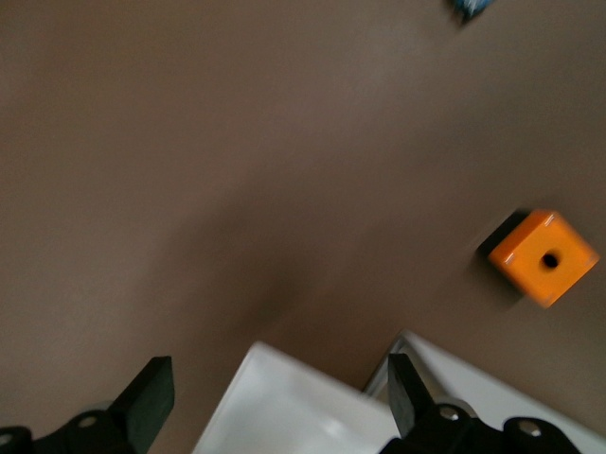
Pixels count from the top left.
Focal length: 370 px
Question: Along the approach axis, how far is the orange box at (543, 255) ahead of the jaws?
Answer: About 239 mm, forward only.

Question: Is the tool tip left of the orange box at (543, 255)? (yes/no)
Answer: yes

